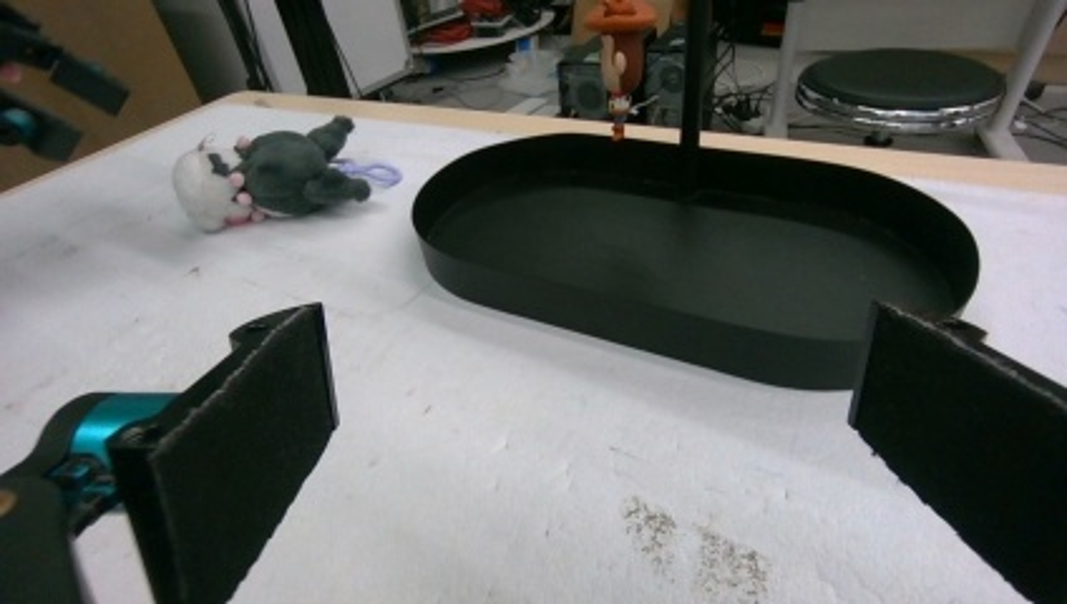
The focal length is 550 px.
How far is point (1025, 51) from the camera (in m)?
1.35
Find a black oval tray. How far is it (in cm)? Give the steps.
Position in the image: (723, 268)
Opposite edges: (413, 209), (964, 301)
Size in the image = √((964 − 413)² + (301 − 209)²) = 559 px
Real size ≈ 29.1 cm
Depth = focal length × real size / size in the image = 550 × 29.1 / 559 = 28.6 cm
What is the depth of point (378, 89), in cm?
236.0
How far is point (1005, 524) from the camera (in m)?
0.07
